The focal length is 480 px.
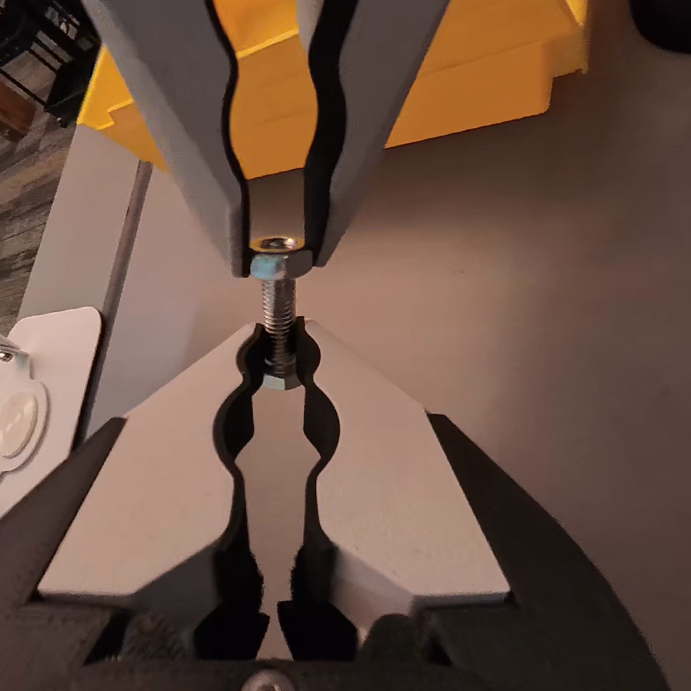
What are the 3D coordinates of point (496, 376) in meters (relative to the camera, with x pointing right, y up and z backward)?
(0.069, -0.015, -0.236)

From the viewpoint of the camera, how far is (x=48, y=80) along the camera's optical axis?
8.643ft

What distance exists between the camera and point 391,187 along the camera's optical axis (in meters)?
0.303

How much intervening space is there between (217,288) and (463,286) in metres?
0.177

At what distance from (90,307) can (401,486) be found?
1.369 ft

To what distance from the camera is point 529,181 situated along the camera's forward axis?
0.862 ft

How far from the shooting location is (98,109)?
1.060 ft

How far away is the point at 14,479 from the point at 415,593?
447 mm

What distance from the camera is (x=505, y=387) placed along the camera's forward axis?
9.16 inches

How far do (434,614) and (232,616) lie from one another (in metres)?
0.224

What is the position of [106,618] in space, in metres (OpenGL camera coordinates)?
(-0.031, -0.035, -0.056)

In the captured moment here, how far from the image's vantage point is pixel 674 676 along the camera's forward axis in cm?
17.5

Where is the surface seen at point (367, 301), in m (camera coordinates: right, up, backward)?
(0.011, 0.025, -0.282)

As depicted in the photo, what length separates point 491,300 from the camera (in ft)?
0.819

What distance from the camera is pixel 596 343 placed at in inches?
8.76

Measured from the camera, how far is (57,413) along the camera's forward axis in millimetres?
382
